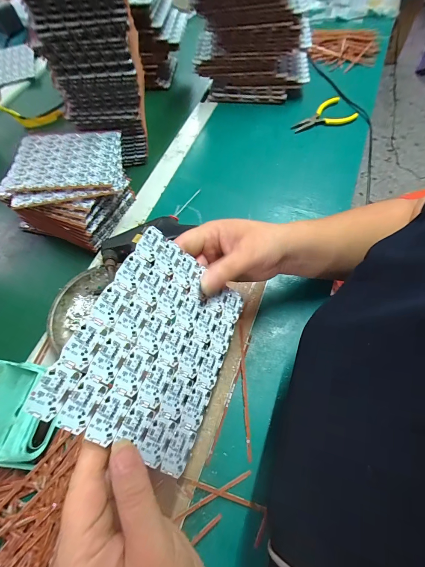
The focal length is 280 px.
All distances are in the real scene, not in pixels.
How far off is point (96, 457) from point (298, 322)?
10.81 inches

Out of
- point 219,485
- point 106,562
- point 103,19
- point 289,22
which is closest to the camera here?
point 106,562

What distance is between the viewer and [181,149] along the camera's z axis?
52.8 cm

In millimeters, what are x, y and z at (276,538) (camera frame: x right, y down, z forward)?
(61, 240, 264)

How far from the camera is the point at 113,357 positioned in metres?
0.179

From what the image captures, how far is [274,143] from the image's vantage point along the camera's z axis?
527 millimetres

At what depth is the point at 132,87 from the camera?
0.423 m

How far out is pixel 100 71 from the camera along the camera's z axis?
1.265 ft

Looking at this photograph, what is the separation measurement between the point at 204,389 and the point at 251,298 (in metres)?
0.181

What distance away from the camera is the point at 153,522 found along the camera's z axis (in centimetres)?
15.1

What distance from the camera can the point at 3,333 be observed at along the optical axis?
468 mm

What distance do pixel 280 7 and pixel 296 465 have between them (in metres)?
0.658

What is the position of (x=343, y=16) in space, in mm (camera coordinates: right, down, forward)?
(348, -709, 744)

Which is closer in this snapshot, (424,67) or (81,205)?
(81,205)

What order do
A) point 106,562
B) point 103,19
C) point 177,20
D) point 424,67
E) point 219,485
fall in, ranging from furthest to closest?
point 424,67 > point 177,20 > point 103,19 > point 219,485 > point 106,562

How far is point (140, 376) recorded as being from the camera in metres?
0.186

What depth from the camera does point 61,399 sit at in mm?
157

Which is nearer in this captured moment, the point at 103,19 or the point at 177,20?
the point at 103,19

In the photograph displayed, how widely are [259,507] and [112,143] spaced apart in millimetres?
495

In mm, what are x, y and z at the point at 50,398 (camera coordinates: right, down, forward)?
(-89, 63, 154)

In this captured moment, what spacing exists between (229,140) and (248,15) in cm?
19.1

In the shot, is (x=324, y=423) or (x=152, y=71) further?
(x=152, y=71)

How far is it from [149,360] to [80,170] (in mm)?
325
